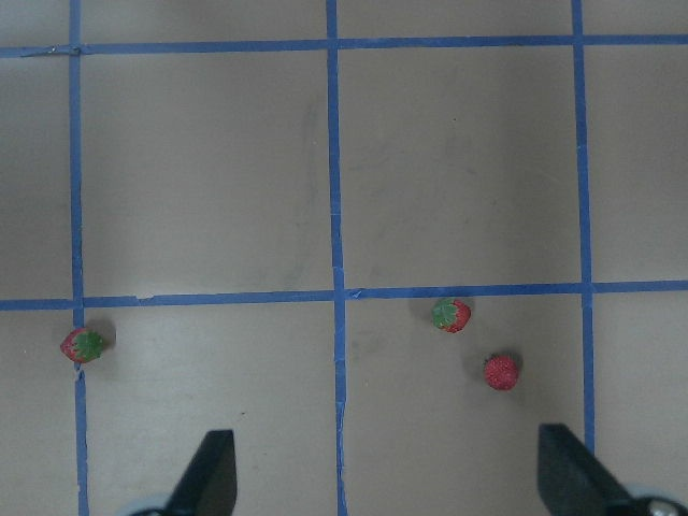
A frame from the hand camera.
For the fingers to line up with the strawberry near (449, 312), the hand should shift 7.7 cm to the right.
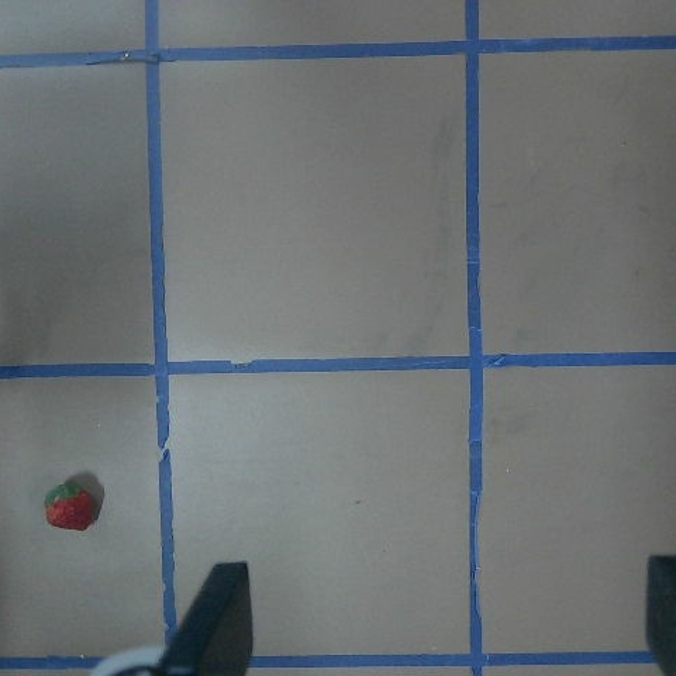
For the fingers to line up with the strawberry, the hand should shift 25.7 cm to the left.
